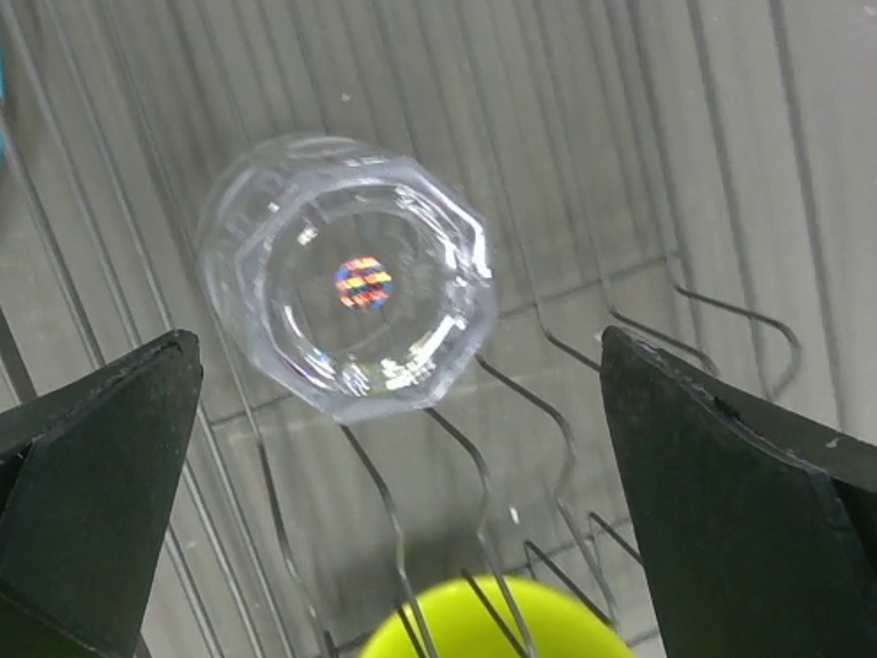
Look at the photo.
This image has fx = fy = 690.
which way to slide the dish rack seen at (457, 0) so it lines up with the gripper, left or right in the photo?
Left.

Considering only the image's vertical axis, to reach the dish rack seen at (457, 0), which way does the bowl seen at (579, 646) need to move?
Up.

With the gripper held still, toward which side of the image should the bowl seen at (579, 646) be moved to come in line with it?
Left.

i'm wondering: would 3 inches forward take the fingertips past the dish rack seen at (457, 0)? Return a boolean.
False

